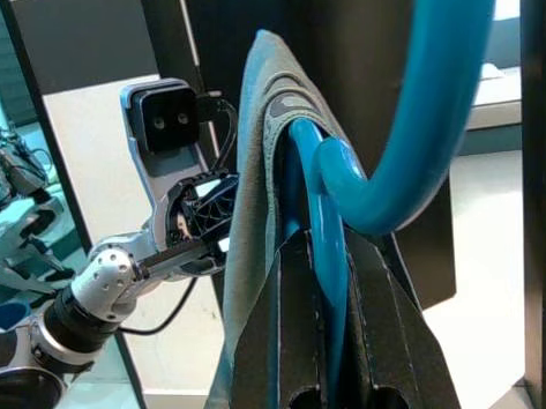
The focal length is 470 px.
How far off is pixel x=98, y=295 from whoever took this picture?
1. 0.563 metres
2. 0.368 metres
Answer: 2
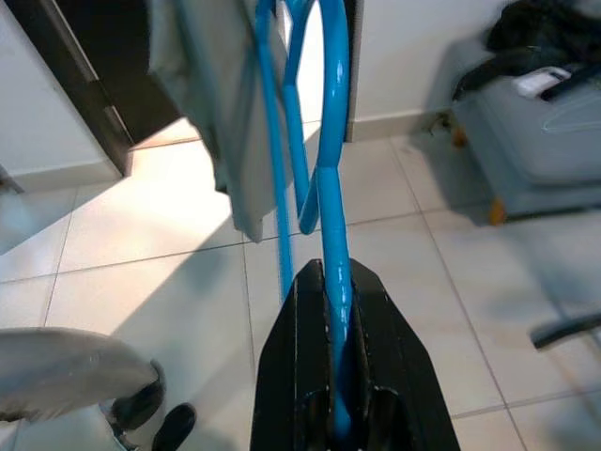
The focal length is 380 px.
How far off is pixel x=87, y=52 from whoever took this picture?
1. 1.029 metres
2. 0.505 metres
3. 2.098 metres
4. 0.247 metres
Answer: 1
